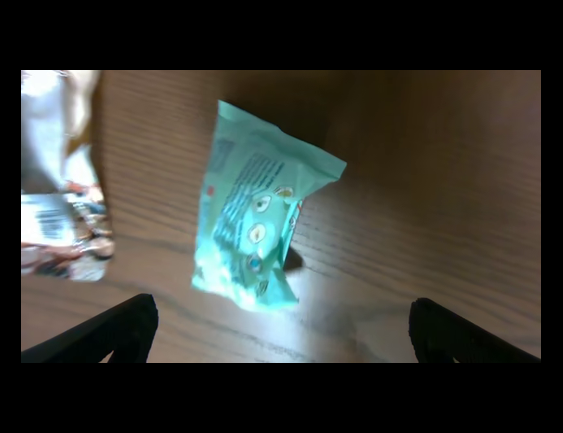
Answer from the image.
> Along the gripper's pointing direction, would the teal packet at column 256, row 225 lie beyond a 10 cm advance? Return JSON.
{"estimate": false}
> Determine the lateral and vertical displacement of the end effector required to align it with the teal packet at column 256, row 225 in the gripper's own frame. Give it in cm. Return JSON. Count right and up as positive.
{"right_cm": -1.4, "up_cm": 0.0}
